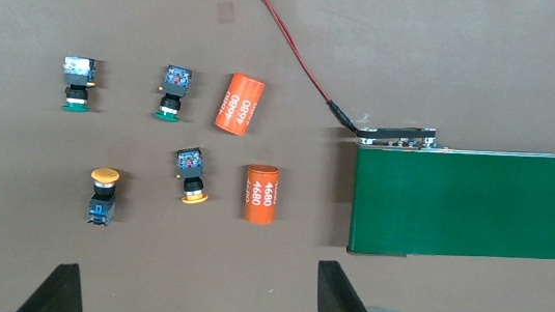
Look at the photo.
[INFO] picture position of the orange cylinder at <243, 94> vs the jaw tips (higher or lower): higher
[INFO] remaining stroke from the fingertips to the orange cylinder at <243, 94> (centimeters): 40
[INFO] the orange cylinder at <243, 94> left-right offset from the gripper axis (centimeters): 3 to the right
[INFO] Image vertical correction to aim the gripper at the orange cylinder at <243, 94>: up
